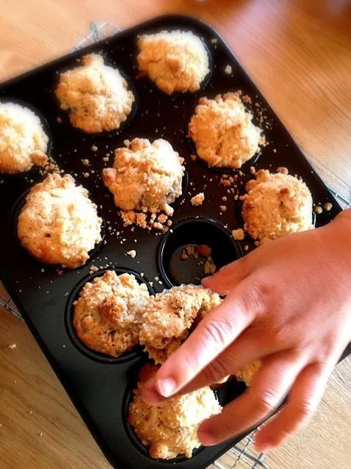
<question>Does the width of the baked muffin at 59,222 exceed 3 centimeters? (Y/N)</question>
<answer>Y</answer>
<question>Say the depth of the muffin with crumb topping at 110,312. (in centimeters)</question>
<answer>52.4 centimeters</answer>
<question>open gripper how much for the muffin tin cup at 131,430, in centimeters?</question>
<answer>7.3 centimeters</answer>
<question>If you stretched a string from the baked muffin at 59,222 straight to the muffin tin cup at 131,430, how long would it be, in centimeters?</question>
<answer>16.2 centimeters</answer>
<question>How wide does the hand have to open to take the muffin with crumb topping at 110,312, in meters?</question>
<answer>0.061 meters</answer>
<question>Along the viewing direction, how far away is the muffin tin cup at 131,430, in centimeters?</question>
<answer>52.2 centimeters</answer>
